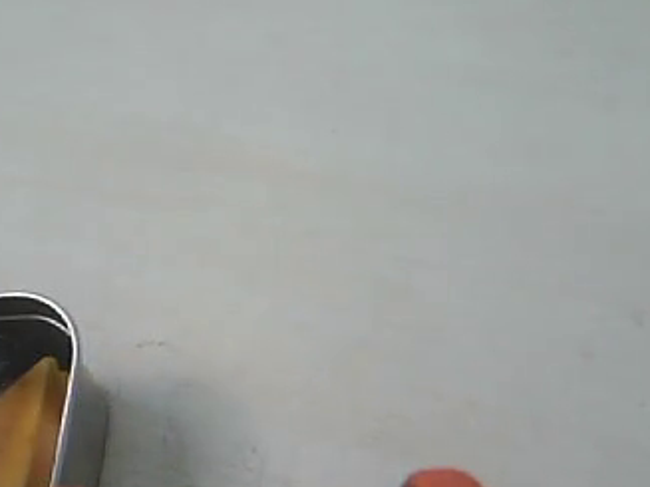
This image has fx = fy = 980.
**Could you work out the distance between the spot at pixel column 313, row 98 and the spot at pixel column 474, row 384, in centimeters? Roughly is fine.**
20 cm.

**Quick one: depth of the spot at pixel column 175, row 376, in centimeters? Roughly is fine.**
46 cm.

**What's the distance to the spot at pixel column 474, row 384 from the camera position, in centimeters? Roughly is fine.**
42 cm.

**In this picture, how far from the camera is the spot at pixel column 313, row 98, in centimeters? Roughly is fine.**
54 cm.

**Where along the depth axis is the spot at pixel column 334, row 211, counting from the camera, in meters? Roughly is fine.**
0.49 m.

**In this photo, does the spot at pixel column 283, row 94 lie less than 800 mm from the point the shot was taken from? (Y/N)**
Y.

